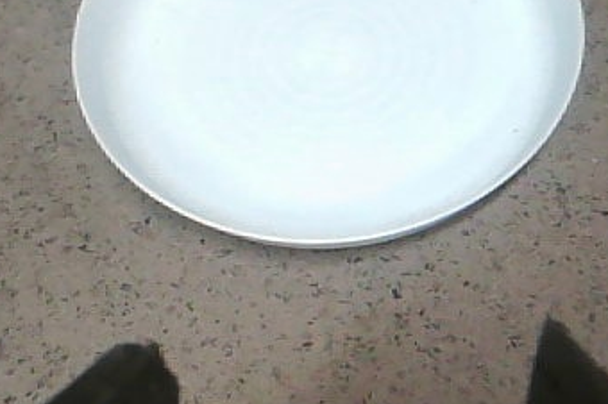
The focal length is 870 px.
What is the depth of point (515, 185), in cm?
30.3
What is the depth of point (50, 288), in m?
0.29
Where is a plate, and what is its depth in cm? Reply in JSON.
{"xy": [328, 42], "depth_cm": 33.6}
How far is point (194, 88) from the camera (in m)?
0.33
